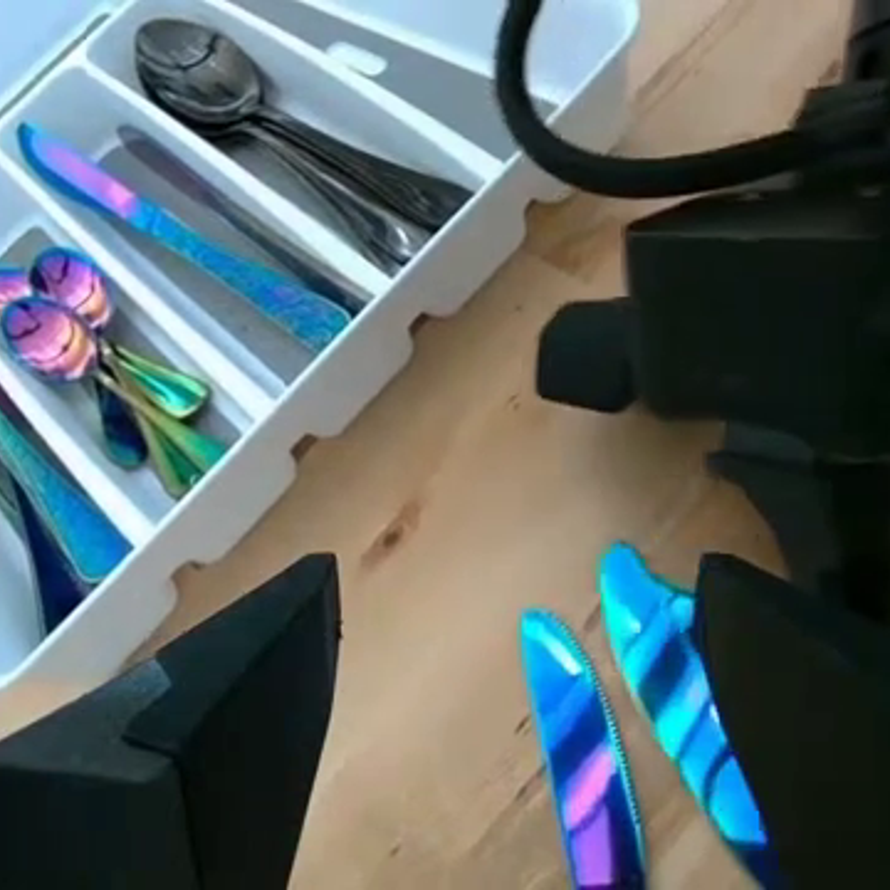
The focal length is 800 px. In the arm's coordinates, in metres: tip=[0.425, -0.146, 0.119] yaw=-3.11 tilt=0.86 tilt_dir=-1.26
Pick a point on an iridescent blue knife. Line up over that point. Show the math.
Iridescent blue knife: pixel (587, 767)
Where the gripper would land: (630, 720)
Offset right in the image ≈ -0.011 m
Offset up in the image ≈ -0.012 m
Image right, in the arm's axes = (cos(yaw), sin(yaw)) = (cos(-3.11), sin(-3.11)) = (-1.000, -0.032)
Image up, in the arm's axes = (-sin(yaw), cos(yaw)) = (0.032, -1.000)
Move = offset right · image right + offset up · image up = -0.011 · (-1.000, -0.032) + (-0.012) · (0.032, -1.000) = (0.011, 0.012) m
New position = tip + move = (0.425, -0.146) + (0.011, 0.012) = (0.436, -0.134) m
Distance to move = √(0.011² + 0.012²) = 0.016 m
Already lined up (within 0.02 m)? 0.016 < 0.02, so yes
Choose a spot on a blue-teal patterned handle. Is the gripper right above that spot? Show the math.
Blue-teal patterned handle: pixel (92, 545)
Where the gripper would land: (630, 720)
Offset right in the image ≈ -0.175 m
Offset up in the image ≈ 0.065 m
Image right, in the arm's axes = (cos(yaw), sin(yaw)) = (cos(-3.11), sin(-3.11)) = (-1.000, -0.032)
Image up, in the arm's axes = (-sin(yaw), cos(yaw)) = (0.032, -1.000)
Move = offset right · image right + offset up · image up = -0.175 · (-1.000, -0.032) + 0.065 · (0.032, -1.000) = (0.177, -0.059) m
New position = tip + move = (0.425, -0.146) + (0.177, -0.059) = (0.602, -0.205) m
Distance to move = √(0.177² + (-0.059)²) = 0.187 m
Lined up (within 0.02 m)? 0.187 ≥ 0.02, so no
